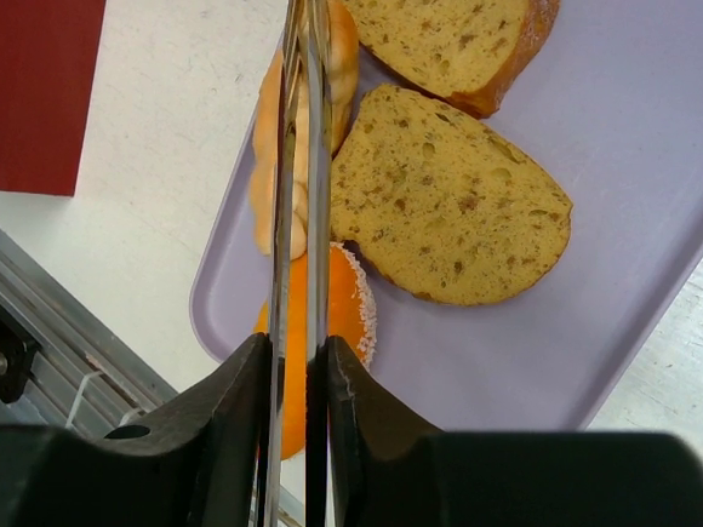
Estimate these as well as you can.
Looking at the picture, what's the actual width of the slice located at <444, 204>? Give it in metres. around 0.110 metres
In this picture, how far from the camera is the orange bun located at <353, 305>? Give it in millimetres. around 218 millimetres
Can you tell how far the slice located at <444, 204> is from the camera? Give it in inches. around 8.4 inches
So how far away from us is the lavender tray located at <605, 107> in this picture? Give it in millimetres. around 202 millimetres
